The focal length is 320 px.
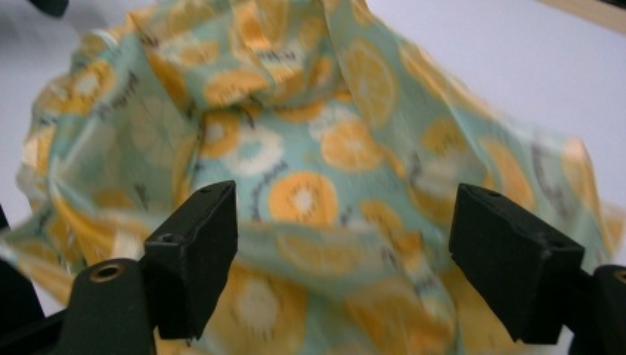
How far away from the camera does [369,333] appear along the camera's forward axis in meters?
0.13

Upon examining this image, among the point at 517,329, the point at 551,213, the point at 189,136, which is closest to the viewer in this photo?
the point at 517,329

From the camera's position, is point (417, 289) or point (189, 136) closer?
point (417, 289)

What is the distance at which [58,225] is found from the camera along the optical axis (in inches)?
6.45

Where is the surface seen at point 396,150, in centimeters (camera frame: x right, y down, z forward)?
(4.5, -1.5, 17.3)

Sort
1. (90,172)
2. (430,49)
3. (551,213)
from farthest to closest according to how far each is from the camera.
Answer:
(430,49) → (90,172) → (551,213)

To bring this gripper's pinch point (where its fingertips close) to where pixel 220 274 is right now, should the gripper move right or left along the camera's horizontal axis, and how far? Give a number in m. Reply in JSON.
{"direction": "left", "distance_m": 0.033}

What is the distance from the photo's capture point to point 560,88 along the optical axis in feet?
0.89

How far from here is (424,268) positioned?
134 mm

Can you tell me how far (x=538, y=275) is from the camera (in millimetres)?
65

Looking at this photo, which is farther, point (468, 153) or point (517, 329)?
point (468, 153)

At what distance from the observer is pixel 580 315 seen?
6.2 cm

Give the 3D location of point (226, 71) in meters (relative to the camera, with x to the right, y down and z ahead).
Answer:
(-0.058, -0.071, 0.217)

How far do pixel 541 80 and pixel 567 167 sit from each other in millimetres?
202

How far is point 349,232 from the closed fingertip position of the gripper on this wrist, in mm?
33

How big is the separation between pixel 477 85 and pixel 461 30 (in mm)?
78

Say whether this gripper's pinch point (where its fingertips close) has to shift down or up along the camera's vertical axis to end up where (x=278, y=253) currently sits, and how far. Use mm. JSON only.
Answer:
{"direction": "down", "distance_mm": 22}

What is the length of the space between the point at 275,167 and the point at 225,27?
0.335 feet

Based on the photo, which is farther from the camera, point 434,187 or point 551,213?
point 434,187

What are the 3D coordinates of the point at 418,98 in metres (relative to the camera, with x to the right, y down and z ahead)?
(0.052, -0.038, 0.156)

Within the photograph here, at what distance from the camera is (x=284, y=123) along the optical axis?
0.829 ft

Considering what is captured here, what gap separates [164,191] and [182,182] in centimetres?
1.8

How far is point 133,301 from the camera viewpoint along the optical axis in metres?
0.06

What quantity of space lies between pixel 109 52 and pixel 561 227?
0.777 ft

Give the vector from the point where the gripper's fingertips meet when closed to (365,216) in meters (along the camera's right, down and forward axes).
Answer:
(0.025, 0.018, 0.092)

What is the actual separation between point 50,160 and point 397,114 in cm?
16.3

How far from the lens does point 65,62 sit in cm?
30.7
